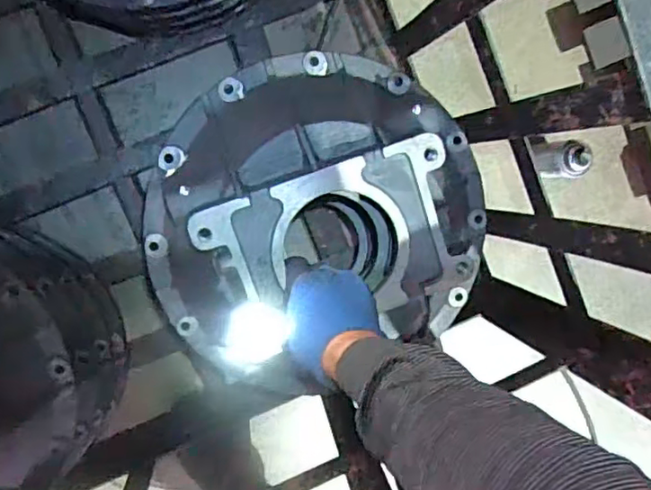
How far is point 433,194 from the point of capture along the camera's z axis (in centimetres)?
62.5

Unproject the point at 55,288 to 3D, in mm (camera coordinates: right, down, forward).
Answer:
(-323, 52, 735)

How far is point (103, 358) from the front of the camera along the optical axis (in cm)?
82.3

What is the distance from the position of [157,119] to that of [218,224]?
0.474m

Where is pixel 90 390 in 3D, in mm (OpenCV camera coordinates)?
(-287, 177, 751)

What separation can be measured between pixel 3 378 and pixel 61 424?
85 millimetres

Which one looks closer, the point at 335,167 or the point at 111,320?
the point at 335,167

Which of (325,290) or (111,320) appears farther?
(111,320)

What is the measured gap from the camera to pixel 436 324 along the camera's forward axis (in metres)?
0.752

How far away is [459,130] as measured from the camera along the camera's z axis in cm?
71.2

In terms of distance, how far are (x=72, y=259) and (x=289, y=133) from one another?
1.409 feet

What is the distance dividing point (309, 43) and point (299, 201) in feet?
1.656

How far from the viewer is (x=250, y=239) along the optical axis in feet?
1.934

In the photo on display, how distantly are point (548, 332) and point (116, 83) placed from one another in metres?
0.726

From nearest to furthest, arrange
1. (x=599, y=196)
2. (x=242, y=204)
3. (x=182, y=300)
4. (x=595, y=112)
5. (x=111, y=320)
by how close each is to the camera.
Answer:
(x=595, y=112)
(x=242, y=204)
(x=182, y=300)
(x=111, y=320)
(x=599, y=196)

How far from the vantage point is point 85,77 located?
34.68 inches

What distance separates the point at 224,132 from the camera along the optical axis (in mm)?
658

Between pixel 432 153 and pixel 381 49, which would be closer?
pixel 432 153

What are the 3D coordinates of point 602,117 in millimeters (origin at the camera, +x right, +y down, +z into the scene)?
(221, -101, 490)

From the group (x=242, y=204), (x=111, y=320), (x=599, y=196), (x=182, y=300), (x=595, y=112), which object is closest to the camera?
(x=595, y=112)

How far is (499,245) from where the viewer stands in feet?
3.045

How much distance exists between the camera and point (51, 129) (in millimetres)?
957

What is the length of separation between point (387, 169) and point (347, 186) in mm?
43
